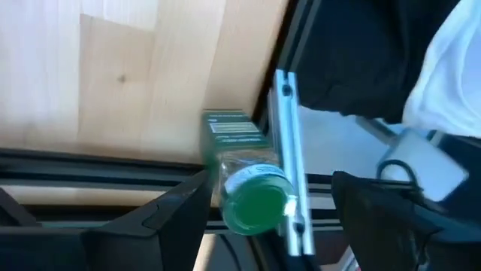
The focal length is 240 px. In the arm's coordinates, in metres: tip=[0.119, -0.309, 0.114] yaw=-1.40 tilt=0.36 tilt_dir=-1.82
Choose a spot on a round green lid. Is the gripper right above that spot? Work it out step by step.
Round green lid: pixel (254, 205)
Where the gripper would land: (208, 97)
Gap right in the picture ≈ 0.005 m
Gap up in the picture ≈ -0.040 m
Picture right, in the arm's axes = (cos(yaw), sin(yaw)) = (cos(-1.40), sin(-1.40)) = (0.170, -0.985)
Picture up, in the arm's axes = (-sin(yaw), cos(yaw)) = (0.985, 0.170)
Move = gap right × picture right + gap up × picture up = 0.005 × (0.170, -0.985) + (-0.040) × (0.985, 0.170) = (-0.039, -0.012) m
Goal = tip + move = (0.119, -0.309) + (-0.039, -0.012) = (0.080, -0.321) m
Distance to move = √((-0.039)² + (-0.012)²) = 0.041 m
Lined up (within 0.02 m)? 0.041 ≥ 0.02, so no
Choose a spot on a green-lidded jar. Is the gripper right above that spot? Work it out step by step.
Green-lidded jar: pixel (229, 158)
Where the gripper would land: (208, 97)
Gap right in the picture ≈ -0.001 m
Gap up in the picture ≈ -0.023 m
Picture right, in the arm's axes = (cos(yaw), sin(yaw)) = (cos(-1.40), sin(-1.40)) = (0.170, -0.985)
Picture up, in the arm's axes = (-sin(yaw), cos(yaw)) = (0.985, 0.170)
Move = gap right × picture right + gap up × picture up = -0.001 × (0.170, -0.985) + (-0.023) × (0.985, 0.170) = (-0.023, -0.003) m
Goal = tip + move = (0.119, -0.309) + (-0.023, -0.003) = (0.096, -0.312) m
Distance to move = √((-0.023)² + (-0.003)²) = 0.023 m
Lined up (within 0.02 m)? 0.023 ≥ 0.02, so no
